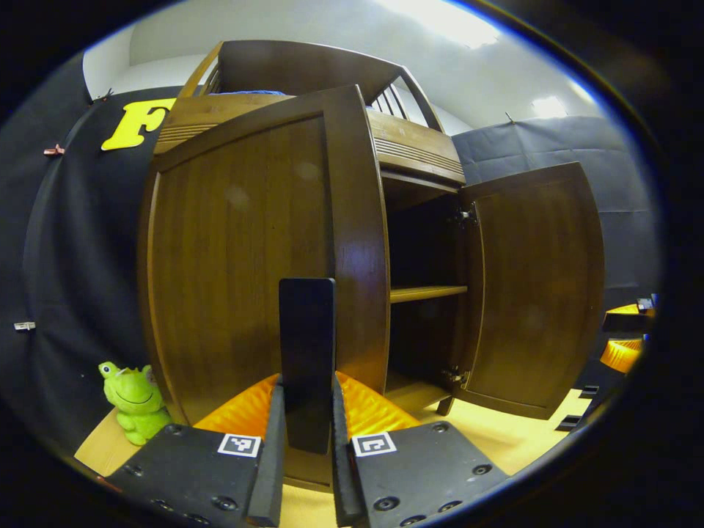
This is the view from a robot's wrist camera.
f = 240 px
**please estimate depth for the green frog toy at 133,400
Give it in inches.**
8.3 inches

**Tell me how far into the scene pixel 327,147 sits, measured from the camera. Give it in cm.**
15.6 centimeters

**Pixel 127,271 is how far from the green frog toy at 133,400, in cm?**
46.3 centimeters

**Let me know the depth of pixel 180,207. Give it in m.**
0.185 meters

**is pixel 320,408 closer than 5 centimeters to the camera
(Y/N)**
N

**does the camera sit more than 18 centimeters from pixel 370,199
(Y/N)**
N

